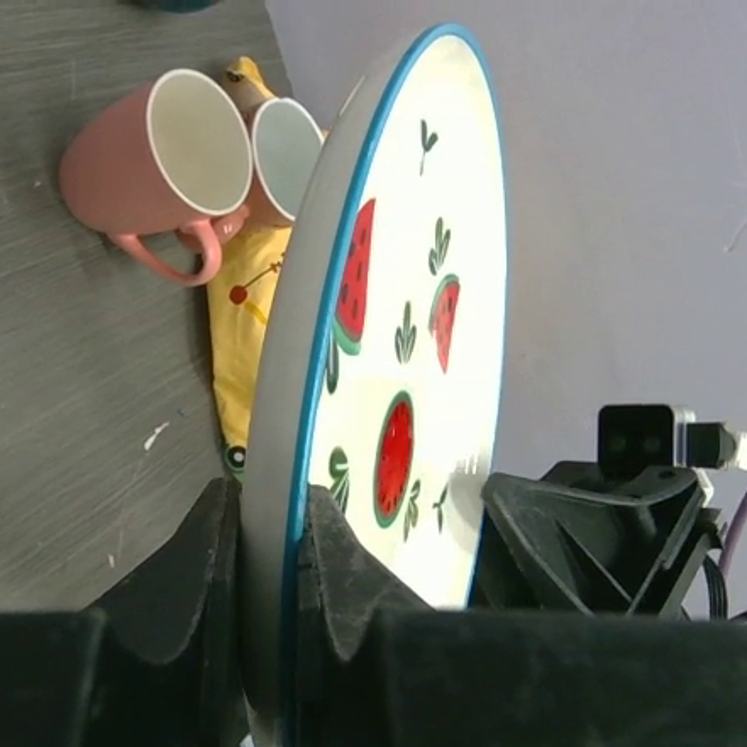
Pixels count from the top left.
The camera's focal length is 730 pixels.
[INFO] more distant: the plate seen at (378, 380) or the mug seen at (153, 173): the mug
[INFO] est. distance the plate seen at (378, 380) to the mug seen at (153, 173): 25 cm
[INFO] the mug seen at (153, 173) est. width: 9 cm
